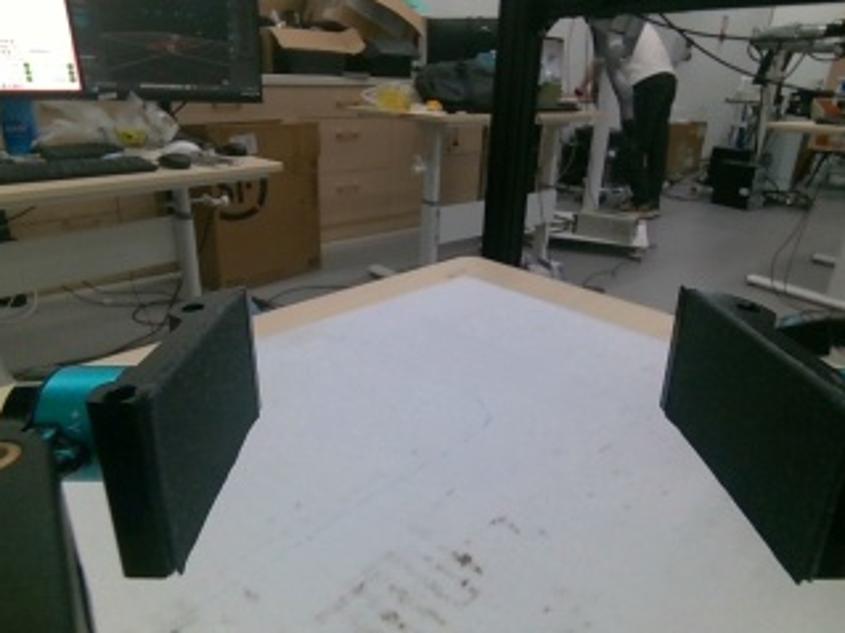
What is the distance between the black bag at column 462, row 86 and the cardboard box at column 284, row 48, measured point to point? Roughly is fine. about 98 cm
